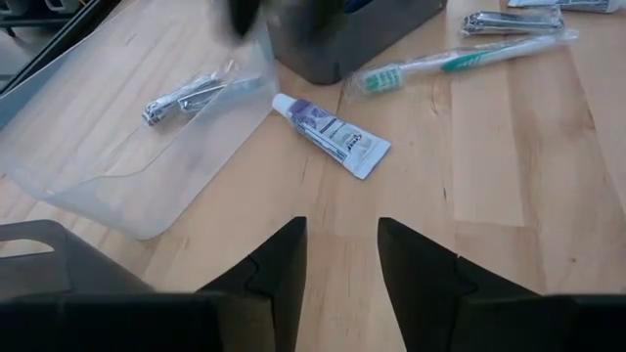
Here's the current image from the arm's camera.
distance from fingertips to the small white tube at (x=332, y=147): 13.6 centimetres
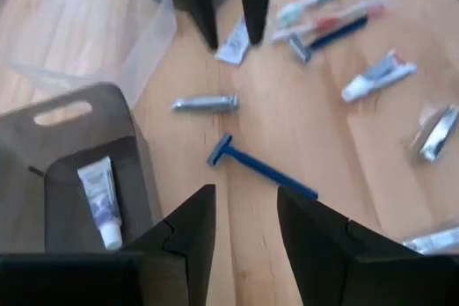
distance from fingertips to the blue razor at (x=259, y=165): 17.6 centimetres
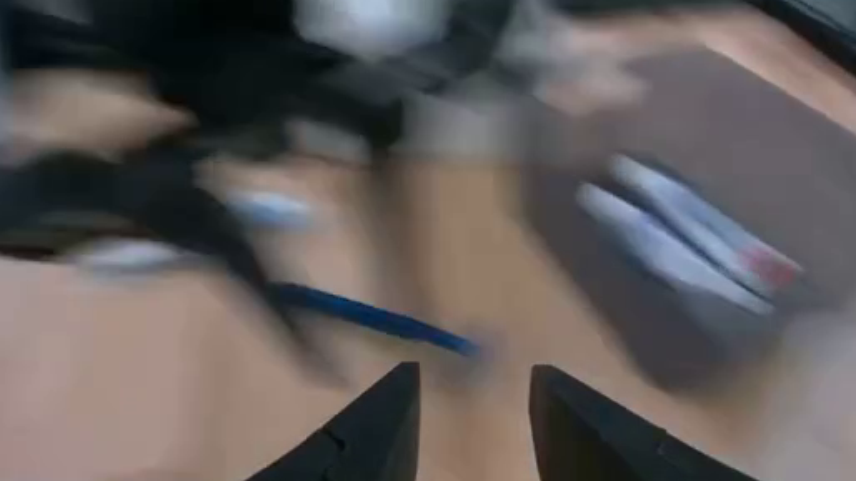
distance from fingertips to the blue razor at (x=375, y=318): 18.5 centimetres
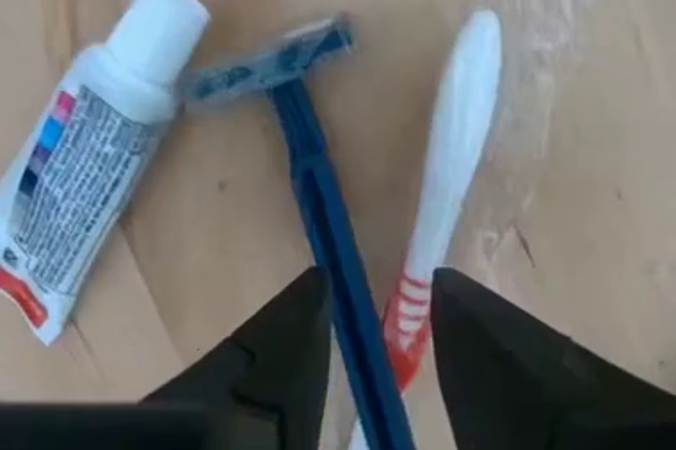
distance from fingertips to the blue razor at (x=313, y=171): 3.8 centimetres
